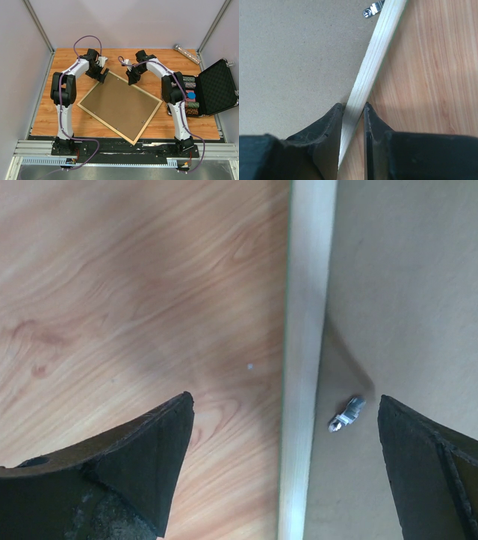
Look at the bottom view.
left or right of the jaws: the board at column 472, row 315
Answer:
Right
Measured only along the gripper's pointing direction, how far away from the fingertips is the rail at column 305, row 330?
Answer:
0.9 in
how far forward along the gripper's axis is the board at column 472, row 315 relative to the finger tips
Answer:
1.4 in
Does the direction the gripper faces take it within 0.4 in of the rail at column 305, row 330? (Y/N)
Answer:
N
